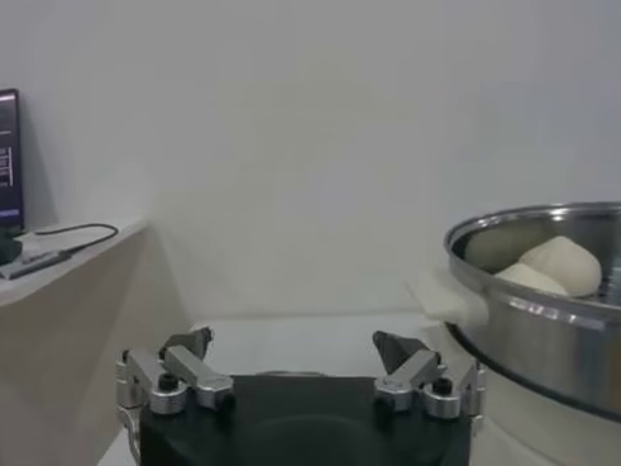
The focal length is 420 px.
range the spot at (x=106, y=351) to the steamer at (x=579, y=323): 81 cm.
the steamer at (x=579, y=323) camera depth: 25 cm.
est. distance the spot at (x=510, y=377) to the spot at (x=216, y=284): 55 cm.
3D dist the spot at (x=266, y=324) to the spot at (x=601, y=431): 52 cm.
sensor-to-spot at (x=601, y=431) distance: 27 cm.
